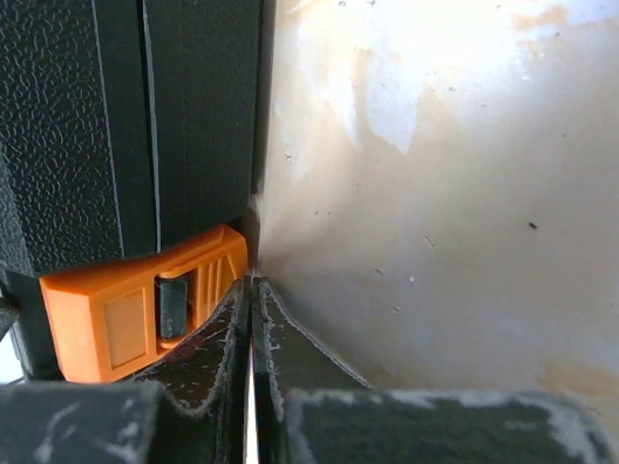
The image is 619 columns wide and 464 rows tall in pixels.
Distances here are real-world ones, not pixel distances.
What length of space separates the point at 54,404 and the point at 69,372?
102 millimetres

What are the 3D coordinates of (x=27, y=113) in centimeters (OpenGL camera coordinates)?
(-5.2, 2.2, -8.8)

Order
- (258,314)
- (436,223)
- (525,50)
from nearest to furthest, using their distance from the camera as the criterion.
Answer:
(525,50) < (436,223) < (258,314)

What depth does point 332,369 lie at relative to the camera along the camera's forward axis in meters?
0.08

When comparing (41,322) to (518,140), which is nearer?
(518,140)

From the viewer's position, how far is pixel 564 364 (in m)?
0.08

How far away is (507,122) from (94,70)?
72 millimetres

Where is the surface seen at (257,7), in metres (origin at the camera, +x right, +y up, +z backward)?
(-0.011, 0.048, -0.107)

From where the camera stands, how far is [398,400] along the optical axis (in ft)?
0.12

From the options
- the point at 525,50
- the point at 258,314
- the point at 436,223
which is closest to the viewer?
the point at 525,50

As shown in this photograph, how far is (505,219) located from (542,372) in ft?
0.08

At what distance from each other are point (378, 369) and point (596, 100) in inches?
2.91

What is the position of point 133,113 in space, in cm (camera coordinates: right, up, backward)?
(-3.5, 2.4, -9.8)

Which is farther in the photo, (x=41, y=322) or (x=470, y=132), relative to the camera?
(x=41, y=322)

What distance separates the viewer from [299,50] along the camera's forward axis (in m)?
0.11

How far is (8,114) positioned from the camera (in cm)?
8.6

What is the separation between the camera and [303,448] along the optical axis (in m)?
0.03

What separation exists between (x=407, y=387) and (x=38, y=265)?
0.08 meters

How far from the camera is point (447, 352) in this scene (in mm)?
99

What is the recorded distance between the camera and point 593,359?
0.249 ft

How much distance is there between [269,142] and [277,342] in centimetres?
5.5

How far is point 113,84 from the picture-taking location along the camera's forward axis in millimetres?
93

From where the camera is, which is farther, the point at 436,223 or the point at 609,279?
the point at 436,223
